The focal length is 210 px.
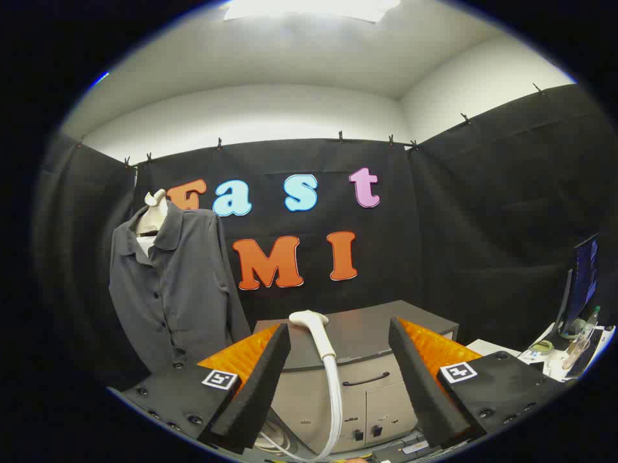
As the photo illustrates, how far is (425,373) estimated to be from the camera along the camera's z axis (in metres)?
0.063

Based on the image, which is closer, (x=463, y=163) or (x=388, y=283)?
(x=463, y=163)

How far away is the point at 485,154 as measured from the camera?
30.69 inches

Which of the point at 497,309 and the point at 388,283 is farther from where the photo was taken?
the point at 388,283

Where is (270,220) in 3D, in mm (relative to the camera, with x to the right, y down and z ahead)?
(-235, -74, 1249)

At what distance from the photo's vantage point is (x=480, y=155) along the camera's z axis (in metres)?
0.811

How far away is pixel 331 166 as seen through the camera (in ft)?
4.372

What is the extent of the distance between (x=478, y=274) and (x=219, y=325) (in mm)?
1254

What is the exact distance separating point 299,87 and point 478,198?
198.4cm

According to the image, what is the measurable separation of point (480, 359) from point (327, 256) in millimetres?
1233

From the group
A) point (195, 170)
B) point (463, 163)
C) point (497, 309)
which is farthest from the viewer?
point (195, 170)

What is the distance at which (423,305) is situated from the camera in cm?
130.1

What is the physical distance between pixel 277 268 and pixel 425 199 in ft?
3.649

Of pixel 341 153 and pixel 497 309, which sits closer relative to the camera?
pixel 497 309

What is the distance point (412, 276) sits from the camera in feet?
4.312

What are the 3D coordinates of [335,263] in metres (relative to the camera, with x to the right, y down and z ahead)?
(0.163, 0.226, 1.284)

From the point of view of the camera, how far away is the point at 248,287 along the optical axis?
1200 millimetres

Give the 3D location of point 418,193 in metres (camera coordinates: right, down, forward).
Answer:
(0.772, -0.319, 1.338)

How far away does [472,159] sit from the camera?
0.874 m

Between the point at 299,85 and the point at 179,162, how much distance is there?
1460 millimetres

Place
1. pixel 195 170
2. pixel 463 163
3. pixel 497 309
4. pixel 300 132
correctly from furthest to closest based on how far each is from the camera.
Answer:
pixel 300 132, pixel 195 170, pixel 463 163, pixel 497 309

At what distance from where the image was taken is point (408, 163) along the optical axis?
4.619 feet

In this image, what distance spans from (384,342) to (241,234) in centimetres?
102.4
